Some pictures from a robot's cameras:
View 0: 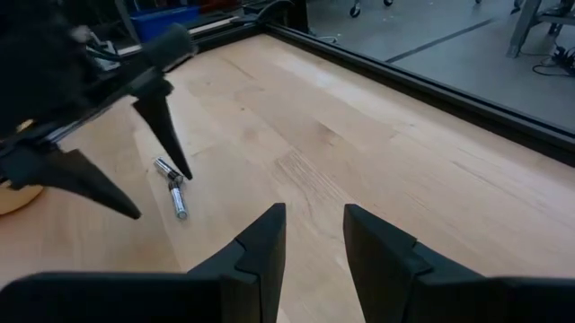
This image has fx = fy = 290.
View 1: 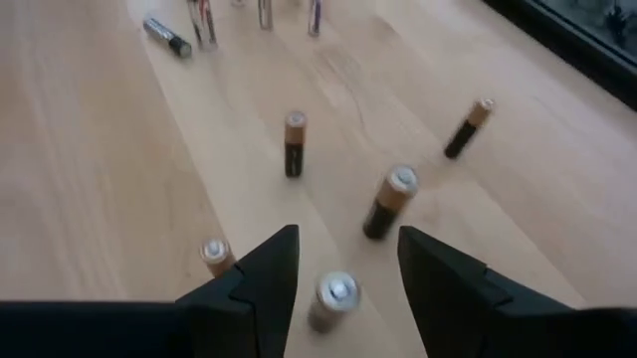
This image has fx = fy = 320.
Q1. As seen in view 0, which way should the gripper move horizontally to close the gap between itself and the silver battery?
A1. Left

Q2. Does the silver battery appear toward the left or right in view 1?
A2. Left

